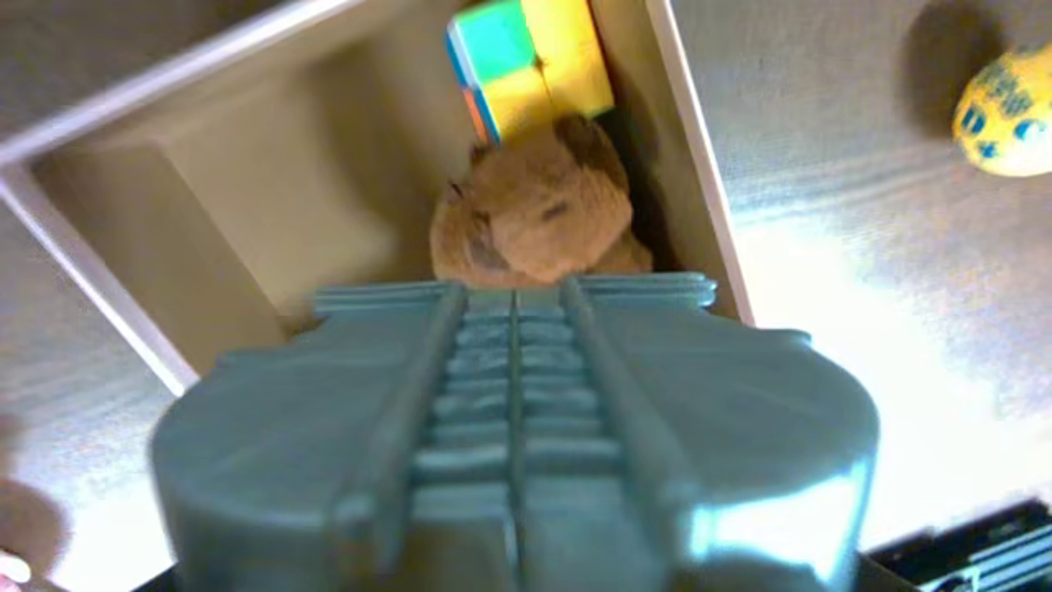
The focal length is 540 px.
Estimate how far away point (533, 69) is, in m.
0.206
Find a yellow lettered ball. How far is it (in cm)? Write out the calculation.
Position in the image: (1003, 120)
Endpoints: (1002, 56), (1002, 175)
Span in pixels = 175 − 56 = 119 px
Physical span ≈ 6.1 cm
Depth = focal length × physical span / span in pixels = 540 × 6.1 / 119 = 27.7 cm
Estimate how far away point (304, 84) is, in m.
0.231
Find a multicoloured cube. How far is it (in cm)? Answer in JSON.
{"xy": [523, 41], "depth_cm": 20.2}
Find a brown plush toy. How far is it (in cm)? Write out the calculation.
Position in the image: (531, 222)
Endpoints: (437, 216), (627, 191)
Span in pixels = √((627 − 437)² + (216 − 191)²) = 192 px
Physical span ≈ 7.2 cm
Depth = focal length × physical span / span in pixels = 540 × 7.2 / 192 = 20.2 cm
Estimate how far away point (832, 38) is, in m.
0.280
